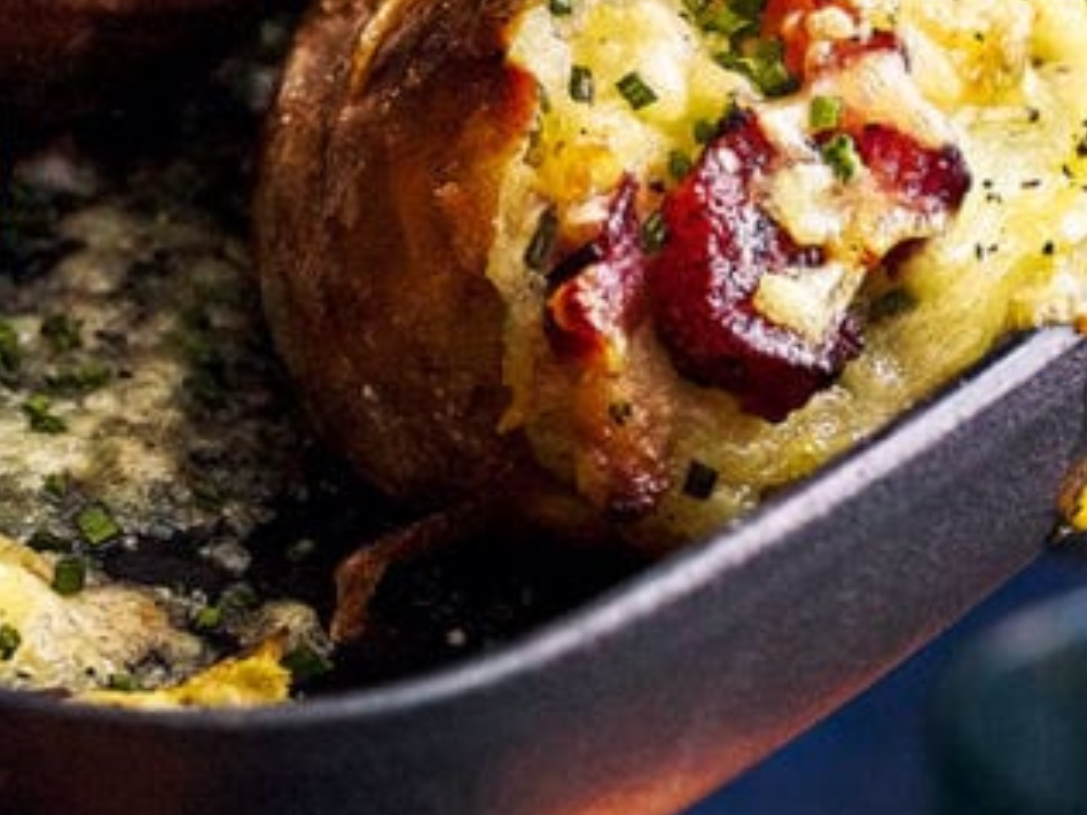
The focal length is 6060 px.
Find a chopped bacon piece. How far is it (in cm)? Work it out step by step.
Position in the image: (730, 280)
Endpoints: (706, 142), (772, 414)
Span in the image = √((772 − 706)² + (414 − 142)²) = 280 px
Actual span ≈ 2.5 cm
Depth = focal length × actual span / span in the image = 6060 × 2.5 / 280 = 54.1 cm
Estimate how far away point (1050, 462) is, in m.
0.53
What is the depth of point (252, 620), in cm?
54.2
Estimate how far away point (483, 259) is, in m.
0.54
